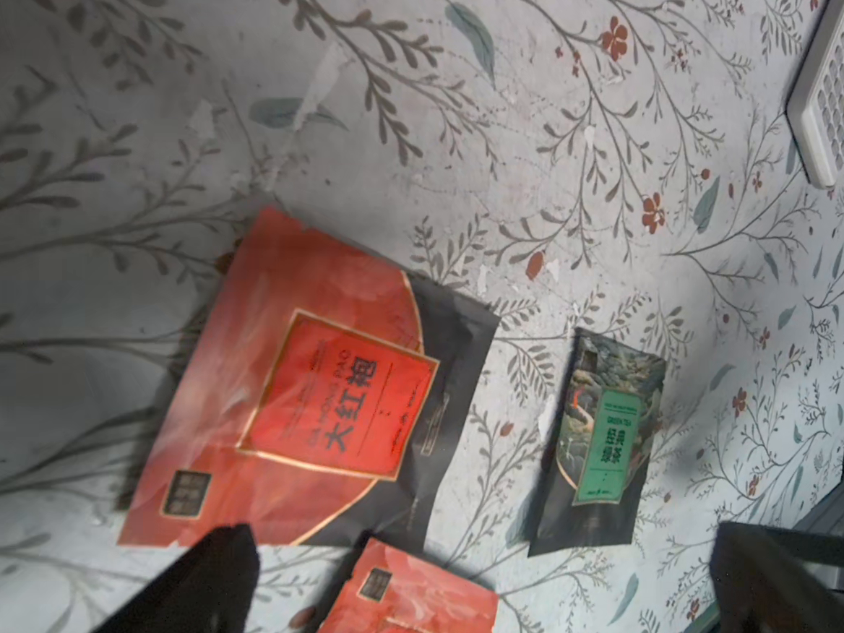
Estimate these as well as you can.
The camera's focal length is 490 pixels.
the orange-red tea bag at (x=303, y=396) side-to-side offset from the gripper axis - 47 mm left
the orange-red tea bag vertical displacement from TCP boresight, wrist camera - 1 mm up
the orange-red tea bag ahead of fingertips along the gripper's axis - 41 mm
